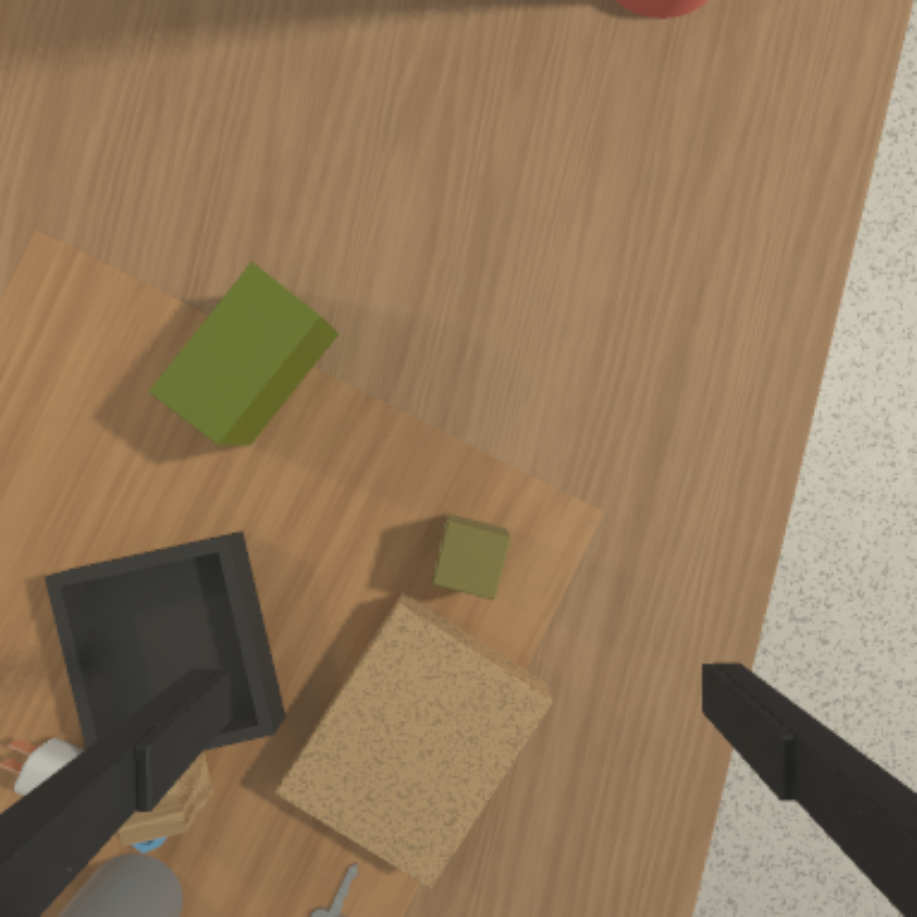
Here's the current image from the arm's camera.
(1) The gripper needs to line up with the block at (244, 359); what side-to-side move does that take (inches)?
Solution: left: 4.7
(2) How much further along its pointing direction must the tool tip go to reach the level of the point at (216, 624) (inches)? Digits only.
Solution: 8.5
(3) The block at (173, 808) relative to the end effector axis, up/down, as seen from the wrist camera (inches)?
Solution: down: 5.9
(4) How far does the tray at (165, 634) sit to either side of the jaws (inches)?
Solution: left: 7.3
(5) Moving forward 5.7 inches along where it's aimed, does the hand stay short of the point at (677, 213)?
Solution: Yes
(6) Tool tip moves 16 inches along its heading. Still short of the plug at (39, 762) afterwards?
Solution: No
